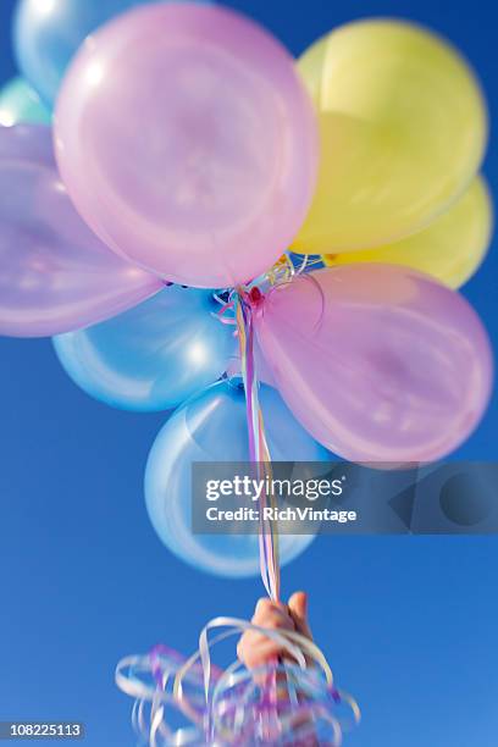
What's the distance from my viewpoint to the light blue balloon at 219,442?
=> 1573 mm.
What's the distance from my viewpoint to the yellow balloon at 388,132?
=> 1311 mm.
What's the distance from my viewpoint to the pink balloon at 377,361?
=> 1383 mm.
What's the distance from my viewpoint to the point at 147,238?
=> 1227 mm.
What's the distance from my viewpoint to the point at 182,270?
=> 1270 mm.
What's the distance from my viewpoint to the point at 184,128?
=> 1169 mm.
